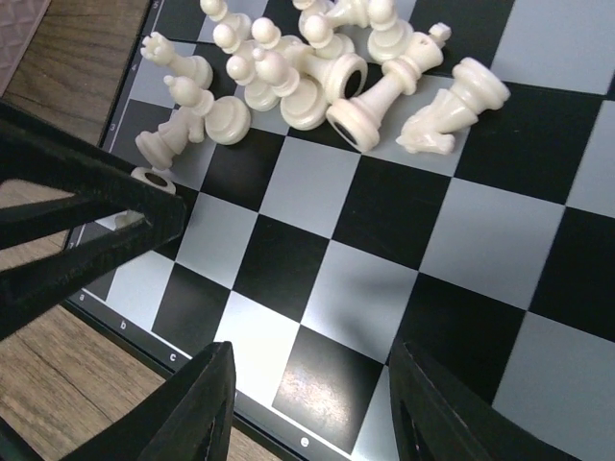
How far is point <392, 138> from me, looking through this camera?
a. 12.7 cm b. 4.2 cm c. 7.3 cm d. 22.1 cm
a
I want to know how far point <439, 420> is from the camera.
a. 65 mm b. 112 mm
a
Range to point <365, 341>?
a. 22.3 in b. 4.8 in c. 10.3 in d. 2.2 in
b
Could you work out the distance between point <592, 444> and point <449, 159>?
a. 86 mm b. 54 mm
a
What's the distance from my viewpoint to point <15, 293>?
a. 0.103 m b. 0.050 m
a
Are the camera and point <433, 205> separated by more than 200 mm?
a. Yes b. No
b
